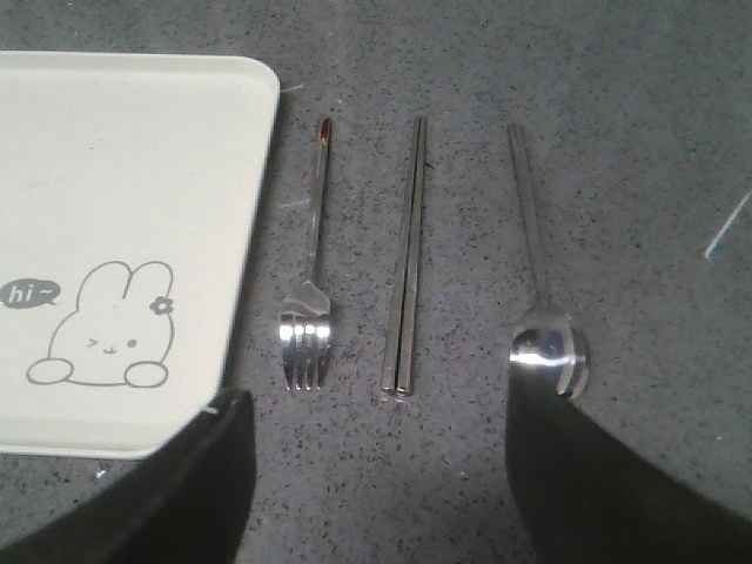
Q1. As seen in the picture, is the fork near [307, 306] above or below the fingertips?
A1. The fork near [307, 306] appears above the fingertips in the picture.

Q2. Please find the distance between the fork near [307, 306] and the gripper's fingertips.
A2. I'd put it at 0.180 meters.

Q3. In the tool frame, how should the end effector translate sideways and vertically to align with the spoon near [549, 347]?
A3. To line the gripper up with the spoon near [549, 347] in its own frame, it should move 0.082 meters right and 0.064 meters down.

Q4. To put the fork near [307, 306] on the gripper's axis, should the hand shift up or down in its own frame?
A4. In the gripper frame, the vertical direction toward the fork near [307, 306] is down.

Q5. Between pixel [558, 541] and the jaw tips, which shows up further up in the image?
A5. The jaw tips are further up in the image.

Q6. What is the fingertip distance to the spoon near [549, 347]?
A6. 0.185 meters.

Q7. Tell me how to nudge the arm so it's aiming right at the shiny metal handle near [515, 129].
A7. 0.084 meters right and 0.025 meters up should do it.

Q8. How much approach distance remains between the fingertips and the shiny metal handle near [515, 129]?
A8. It's 0.274 meters.

